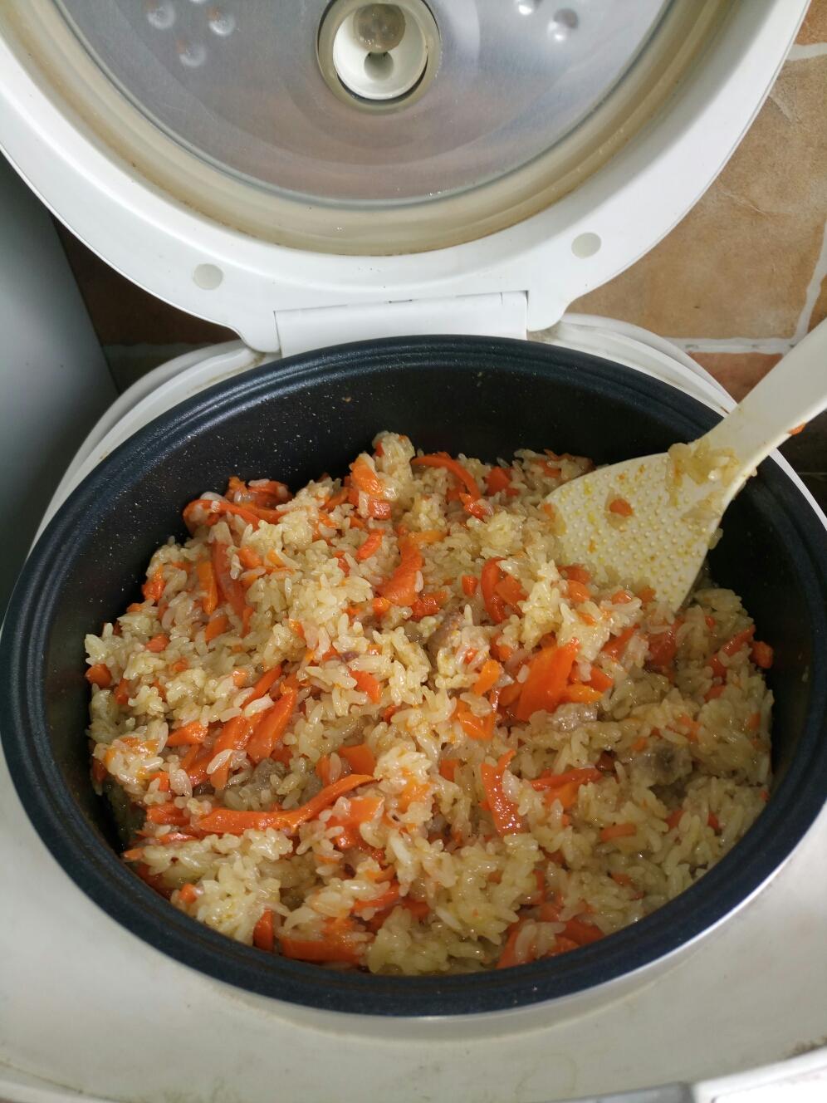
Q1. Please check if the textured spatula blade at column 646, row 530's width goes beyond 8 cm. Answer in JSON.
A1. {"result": false}

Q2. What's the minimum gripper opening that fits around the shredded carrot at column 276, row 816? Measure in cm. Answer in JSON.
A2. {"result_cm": 0.7}

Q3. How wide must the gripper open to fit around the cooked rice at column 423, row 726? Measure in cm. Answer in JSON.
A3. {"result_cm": 19.7}

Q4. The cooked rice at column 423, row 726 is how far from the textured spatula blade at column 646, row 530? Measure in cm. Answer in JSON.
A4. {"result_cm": 9.5}

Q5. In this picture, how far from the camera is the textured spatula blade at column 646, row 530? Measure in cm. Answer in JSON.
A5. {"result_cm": 37.6}

